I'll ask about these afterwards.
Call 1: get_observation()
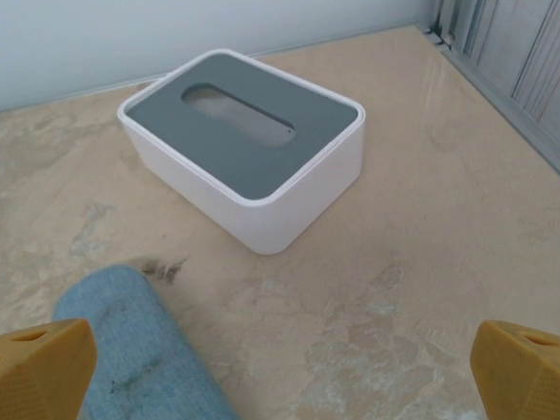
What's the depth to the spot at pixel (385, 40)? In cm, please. 44.8 centimeters
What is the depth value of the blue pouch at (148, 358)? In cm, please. 20.3 centimeters
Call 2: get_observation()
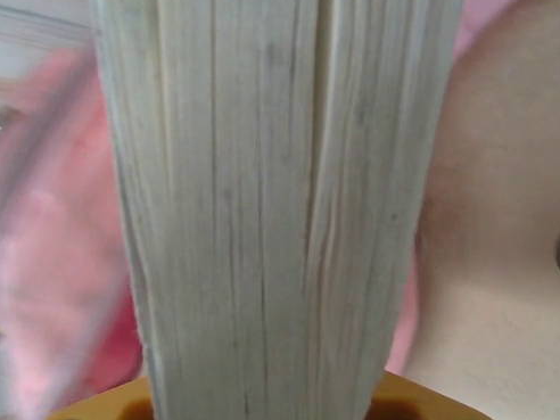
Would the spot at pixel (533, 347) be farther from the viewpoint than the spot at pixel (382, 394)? yep
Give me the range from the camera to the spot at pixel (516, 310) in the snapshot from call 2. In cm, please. 21.7 centimeters
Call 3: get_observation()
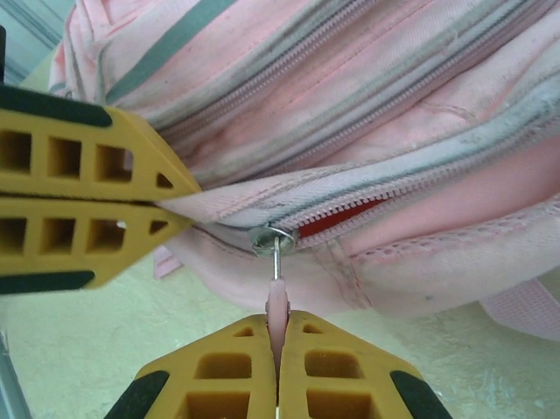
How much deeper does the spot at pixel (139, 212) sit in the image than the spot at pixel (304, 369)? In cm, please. 3.7 centimeters
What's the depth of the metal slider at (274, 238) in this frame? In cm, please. 9.1 centimeters
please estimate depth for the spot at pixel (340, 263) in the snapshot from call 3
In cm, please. 11.0 centimeters
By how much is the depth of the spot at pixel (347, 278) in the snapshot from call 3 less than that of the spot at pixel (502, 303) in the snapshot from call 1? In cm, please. 12.5 centimeters
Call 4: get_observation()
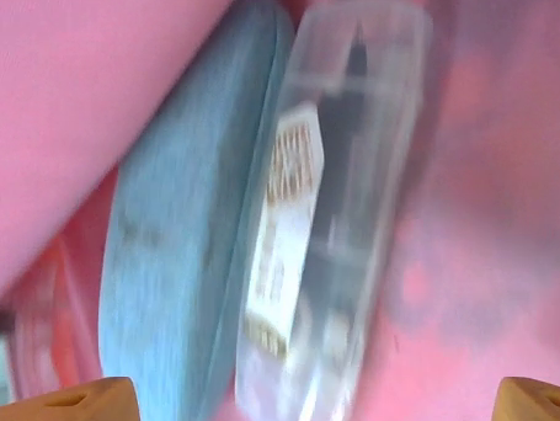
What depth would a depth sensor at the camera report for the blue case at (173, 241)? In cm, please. 15.9 centimeters
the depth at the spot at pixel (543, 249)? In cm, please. 10.5 centimeters
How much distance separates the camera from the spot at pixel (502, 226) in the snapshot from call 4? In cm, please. 11.2 centimeters
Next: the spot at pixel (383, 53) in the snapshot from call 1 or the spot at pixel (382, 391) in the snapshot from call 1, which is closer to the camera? the spot at pixel (382, 391) in the snapshot from call 1
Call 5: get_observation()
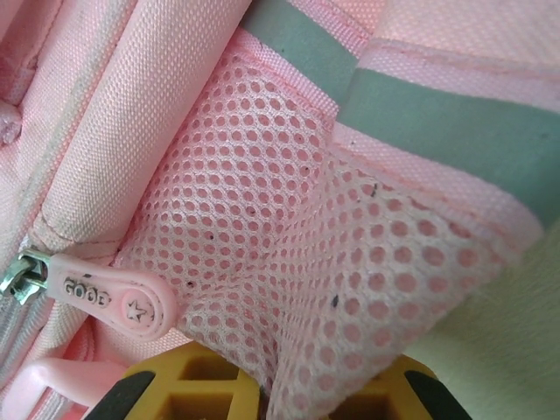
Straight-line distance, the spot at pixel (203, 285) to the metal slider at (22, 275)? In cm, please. 4.5 centimeters
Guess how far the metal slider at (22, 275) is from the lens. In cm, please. 8.6 centimeters
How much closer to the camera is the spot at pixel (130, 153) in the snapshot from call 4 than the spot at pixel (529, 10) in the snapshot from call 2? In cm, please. 4.0 centimeters
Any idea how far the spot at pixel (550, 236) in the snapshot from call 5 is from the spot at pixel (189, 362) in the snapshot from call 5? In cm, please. 9.3 centimeters
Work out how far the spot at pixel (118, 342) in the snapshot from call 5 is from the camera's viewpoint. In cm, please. 10.8 centimeters
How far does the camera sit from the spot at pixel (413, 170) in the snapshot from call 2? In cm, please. 5.6 centimeters
